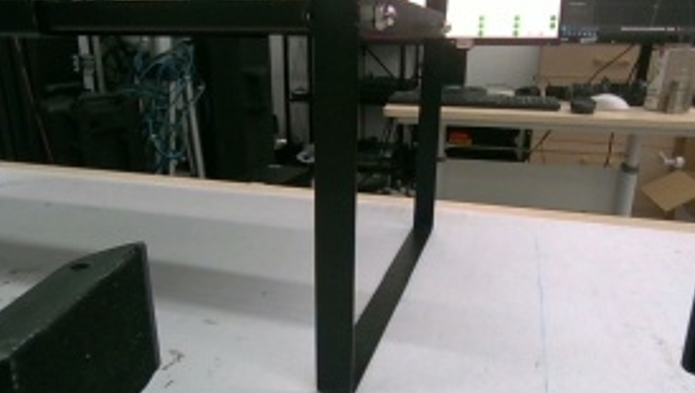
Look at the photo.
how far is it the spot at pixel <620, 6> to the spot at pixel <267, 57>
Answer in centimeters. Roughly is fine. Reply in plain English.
From the spot at pixel <620, 6> to the spot at pixel <267, 57> it is 159 cm.
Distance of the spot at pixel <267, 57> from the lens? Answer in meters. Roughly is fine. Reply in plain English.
The spot at pixel <267, 57> sits 2.62 m from the camera.
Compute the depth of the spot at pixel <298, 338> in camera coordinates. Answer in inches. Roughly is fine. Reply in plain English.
From where the picture was taken, the spot at pixel <298, 338> is about 10 in away.
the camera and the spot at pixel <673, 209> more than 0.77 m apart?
yes
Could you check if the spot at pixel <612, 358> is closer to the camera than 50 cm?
yes
